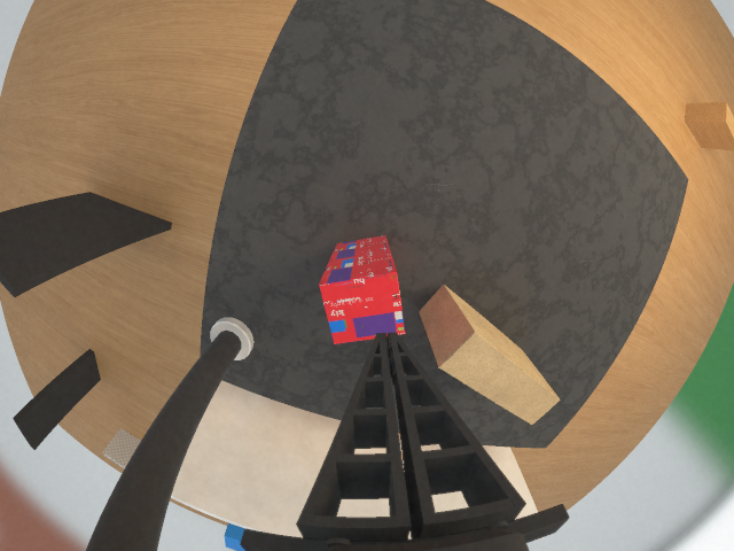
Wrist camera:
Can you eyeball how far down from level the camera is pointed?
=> 71°.
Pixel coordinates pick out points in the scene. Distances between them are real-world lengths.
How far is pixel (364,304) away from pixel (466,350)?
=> 14.9 cm.
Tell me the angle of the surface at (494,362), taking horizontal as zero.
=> 0°.
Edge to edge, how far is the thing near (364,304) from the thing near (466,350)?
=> 7.9 cm.
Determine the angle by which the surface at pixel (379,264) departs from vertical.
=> 0°.
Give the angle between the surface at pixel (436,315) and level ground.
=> 90°.
